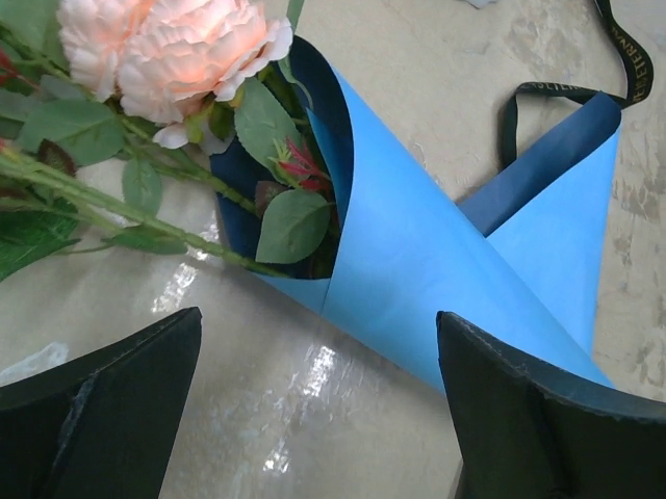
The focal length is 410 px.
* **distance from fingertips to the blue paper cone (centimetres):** 6
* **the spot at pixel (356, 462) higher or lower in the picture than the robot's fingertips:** lower
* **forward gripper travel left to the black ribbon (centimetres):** 32
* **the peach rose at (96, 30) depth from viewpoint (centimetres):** 16
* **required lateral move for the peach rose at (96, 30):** left
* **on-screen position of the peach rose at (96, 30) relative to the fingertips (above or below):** above
